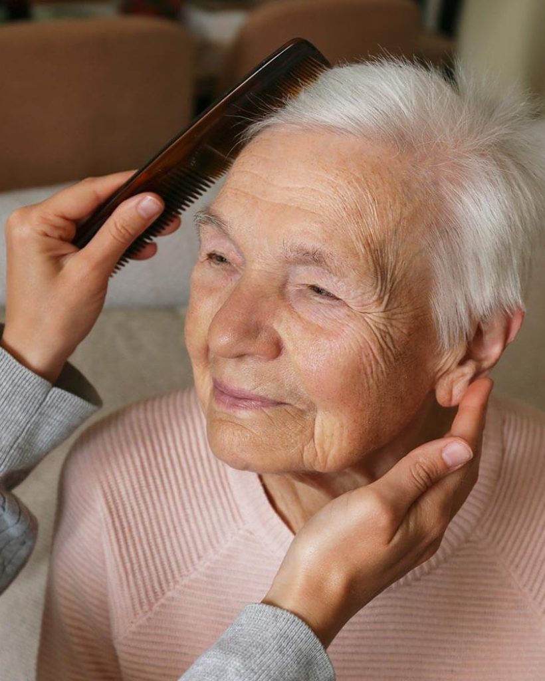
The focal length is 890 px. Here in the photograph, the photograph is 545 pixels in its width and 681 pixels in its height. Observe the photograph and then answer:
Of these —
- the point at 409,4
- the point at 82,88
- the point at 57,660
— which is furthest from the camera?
the point at 409,4

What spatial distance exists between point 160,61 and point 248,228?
2.21 m

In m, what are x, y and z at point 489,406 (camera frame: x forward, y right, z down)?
(1.41, 0.34, 0.10)

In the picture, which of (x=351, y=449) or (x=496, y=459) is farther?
(x=496, y=459)

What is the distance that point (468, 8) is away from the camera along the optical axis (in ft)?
17.6

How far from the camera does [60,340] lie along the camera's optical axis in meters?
1.18

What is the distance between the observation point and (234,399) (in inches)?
43.2

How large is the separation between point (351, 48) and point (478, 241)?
2.64 m

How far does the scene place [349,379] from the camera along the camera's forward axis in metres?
1.07

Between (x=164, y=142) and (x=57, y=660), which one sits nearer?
(x=57, y=660)

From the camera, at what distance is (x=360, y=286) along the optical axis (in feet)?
3.48

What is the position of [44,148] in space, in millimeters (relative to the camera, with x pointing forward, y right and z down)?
(3049, -783, -658)

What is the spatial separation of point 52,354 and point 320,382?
0.37 m

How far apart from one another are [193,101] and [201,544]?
2463 millimetres

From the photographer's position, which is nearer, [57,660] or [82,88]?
[57,660]

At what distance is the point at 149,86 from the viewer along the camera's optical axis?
3137 millimetres

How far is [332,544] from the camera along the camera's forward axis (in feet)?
3.13

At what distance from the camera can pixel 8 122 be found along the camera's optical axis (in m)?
2.94

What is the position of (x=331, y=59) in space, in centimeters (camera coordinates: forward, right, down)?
(348, 23, -110)

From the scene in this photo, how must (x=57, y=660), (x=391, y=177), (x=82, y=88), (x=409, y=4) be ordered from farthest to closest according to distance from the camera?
1. (x=409, y=4)
2. (x=82, y=88)
3. (x=57, y=660)
4. (x=391, y=177)

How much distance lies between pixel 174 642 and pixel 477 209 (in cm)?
73

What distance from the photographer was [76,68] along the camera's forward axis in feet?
9.65

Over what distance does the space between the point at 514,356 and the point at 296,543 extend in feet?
3.20
